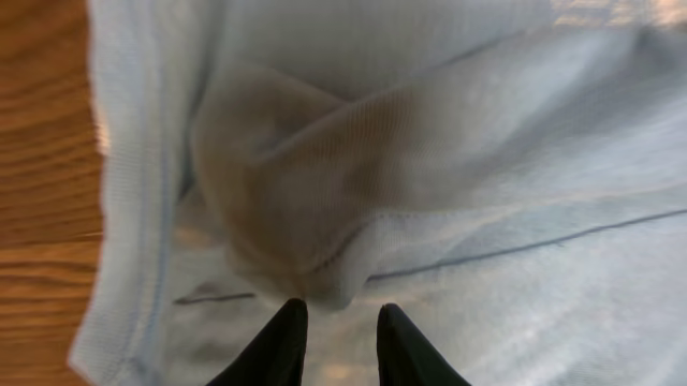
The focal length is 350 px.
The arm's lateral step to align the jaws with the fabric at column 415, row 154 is 0.022 meters right.
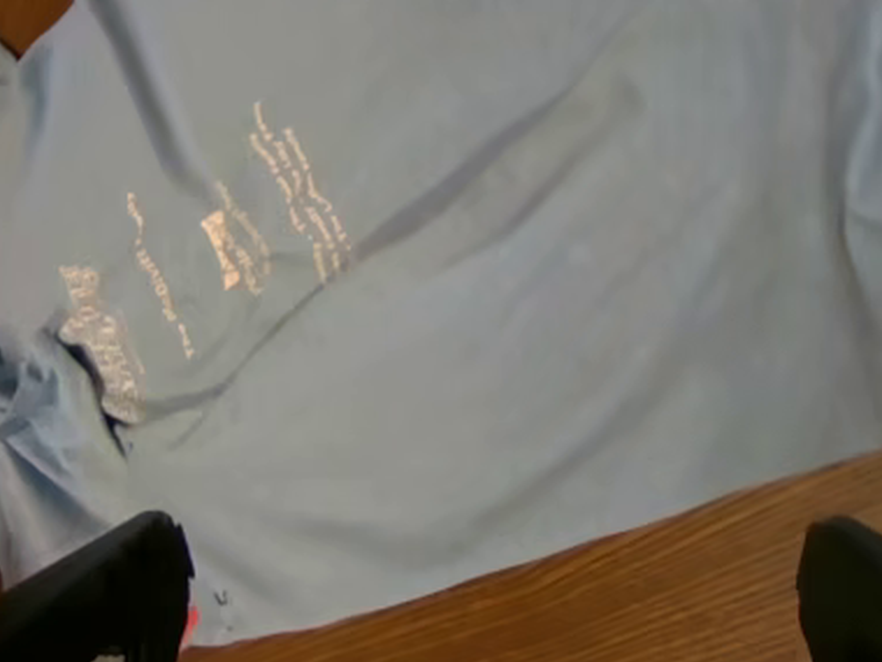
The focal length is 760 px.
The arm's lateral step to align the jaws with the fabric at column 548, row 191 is 0.019 meters right.
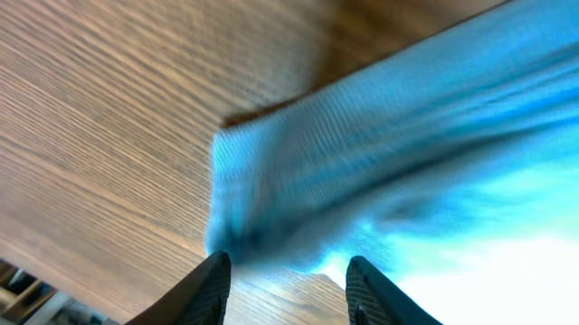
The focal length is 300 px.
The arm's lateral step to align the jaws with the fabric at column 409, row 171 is 0.035 meters right.
